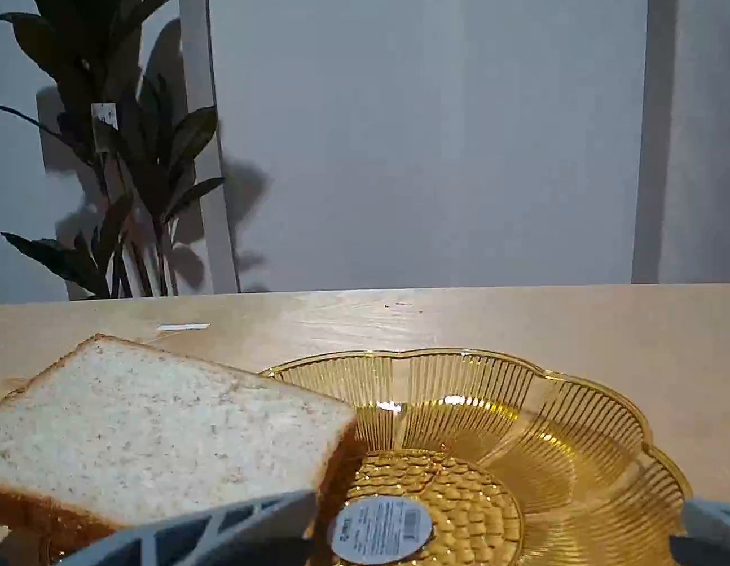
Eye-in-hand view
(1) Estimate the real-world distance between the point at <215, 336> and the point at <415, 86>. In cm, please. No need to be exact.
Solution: 147 cm
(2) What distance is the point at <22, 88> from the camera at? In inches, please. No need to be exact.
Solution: 76 in
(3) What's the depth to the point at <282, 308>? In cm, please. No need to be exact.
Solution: 51 cm
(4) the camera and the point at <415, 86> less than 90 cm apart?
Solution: No
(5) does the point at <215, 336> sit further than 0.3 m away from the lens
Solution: Yes
